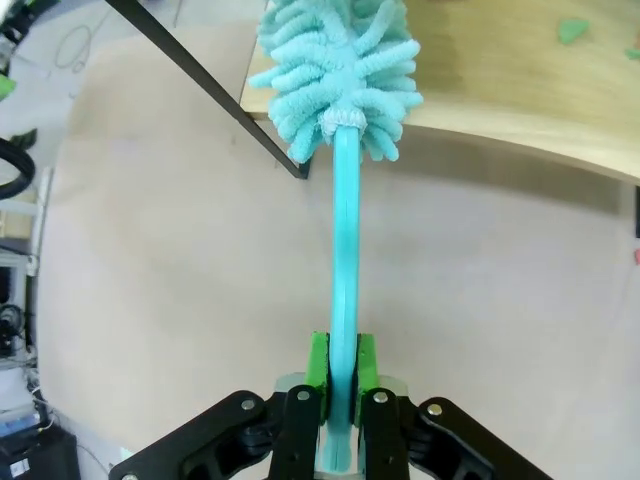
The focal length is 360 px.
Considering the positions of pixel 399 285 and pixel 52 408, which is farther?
pixel 52 408

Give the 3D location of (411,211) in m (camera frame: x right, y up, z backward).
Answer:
(0.092, 0.037, -0.350)

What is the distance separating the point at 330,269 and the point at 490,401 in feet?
0.724

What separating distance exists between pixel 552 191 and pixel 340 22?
1.018 ft

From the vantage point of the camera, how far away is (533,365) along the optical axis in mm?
317

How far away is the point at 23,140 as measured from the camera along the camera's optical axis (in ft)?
5.373

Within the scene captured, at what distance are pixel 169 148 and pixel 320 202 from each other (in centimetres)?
20.3

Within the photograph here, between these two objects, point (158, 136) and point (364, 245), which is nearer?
point (364, 245)

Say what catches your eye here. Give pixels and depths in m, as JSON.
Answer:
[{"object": "green scrap", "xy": [572, 30], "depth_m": 0.173}]

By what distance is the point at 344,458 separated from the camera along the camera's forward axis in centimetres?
11.9

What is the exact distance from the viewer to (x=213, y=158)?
15.46 inches

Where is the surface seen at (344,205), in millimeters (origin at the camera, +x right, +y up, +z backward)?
(9, 15, -126)

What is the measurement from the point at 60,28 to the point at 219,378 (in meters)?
2.645

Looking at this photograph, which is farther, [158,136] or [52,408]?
[52,408]

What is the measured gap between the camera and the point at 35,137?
1.611 meters

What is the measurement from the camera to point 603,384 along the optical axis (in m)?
0.296

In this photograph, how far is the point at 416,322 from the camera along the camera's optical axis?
0.344 metres

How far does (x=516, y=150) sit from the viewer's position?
7.45 inches
